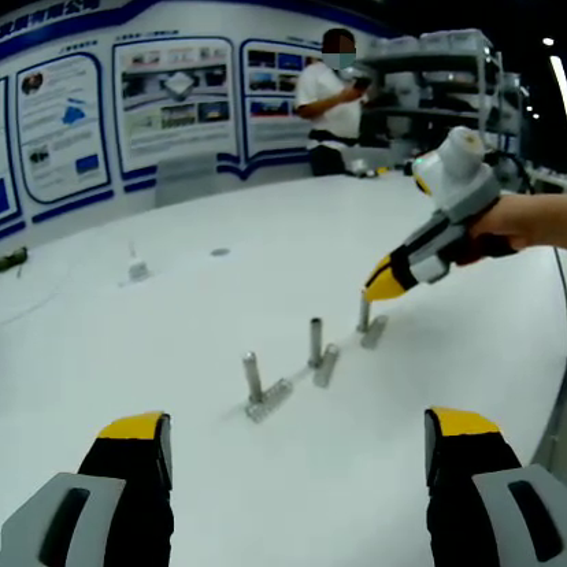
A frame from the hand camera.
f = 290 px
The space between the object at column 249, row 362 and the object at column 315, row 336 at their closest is 63mm.
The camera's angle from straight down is 60°.
